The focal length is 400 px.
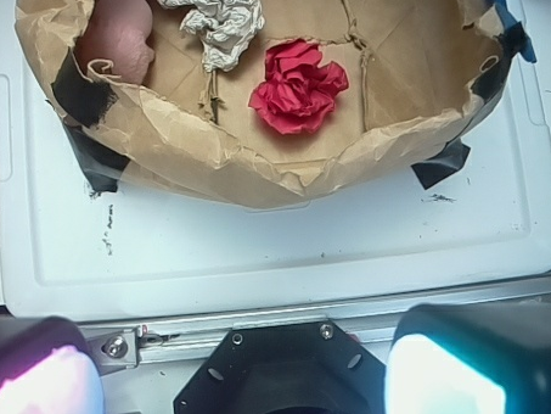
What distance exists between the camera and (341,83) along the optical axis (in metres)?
0.261

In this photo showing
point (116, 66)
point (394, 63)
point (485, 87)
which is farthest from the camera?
point (394, 63)

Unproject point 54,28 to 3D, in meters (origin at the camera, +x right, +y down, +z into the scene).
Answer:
(-0.102, -0.083, 0.172)

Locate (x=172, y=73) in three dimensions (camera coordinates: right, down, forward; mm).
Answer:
(-74, -97, 284)

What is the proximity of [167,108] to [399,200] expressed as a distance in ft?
0.616

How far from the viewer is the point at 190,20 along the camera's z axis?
257 millimetres

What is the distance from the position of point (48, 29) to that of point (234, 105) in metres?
0.137

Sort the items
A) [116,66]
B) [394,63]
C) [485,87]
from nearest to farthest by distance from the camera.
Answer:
[485,87], [116,66], [394,63]

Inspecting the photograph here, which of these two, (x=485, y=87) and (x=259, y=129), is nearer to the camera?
(x=485, y=87)

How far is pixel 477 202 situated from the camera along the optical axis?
0.297 metres

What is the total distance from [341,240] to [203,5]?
7.14 inches

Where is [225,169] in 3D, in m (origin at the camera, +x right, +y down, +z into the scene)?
(-0.021, -0.016, 0.168)

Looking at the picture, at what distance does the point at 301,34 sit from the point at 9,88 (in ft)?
0.734

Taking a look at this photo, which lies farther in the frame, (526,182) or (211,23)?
(526,182)

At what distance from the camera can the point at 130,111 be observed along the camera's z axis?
0.548 feet

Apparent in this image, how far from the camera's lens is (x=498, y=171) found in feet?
0.985

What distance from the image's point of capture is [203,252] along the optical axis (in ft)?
0.921

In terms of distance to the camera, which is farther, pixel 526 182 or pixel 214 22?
pixel 526 182

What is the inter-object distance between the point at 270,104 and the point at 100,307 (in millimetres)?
184

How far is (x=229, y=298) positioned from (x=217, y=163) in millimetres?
140

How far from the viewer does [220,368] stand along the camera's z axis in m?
0.257

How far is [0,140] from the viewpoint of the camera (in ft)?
0.898

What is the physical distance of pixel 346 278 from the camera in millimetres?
286
